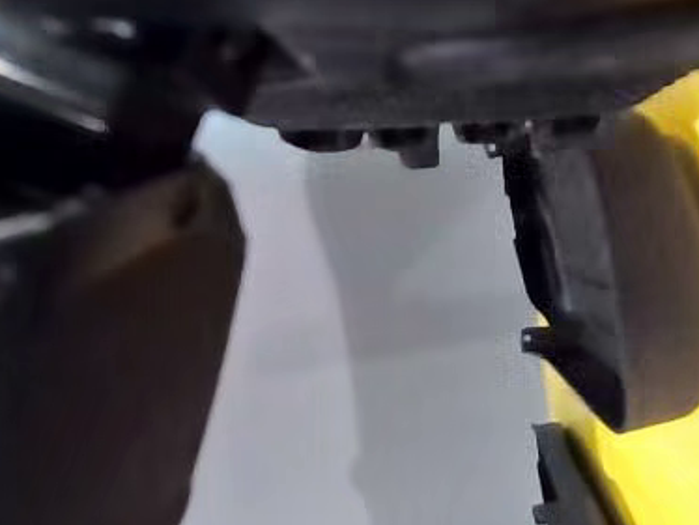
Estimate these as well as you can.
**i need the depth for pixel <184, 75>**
The depth is 55 mm.

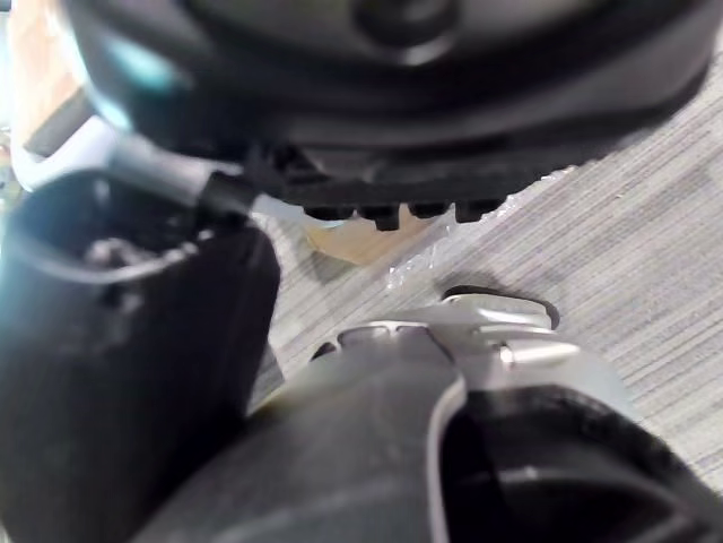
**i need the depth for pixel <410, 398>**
The depth is 67 mm.

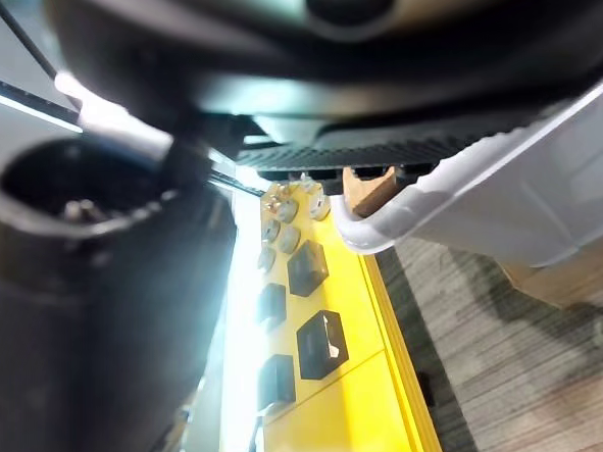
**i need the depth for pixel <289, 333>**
The depth is 820 mm.

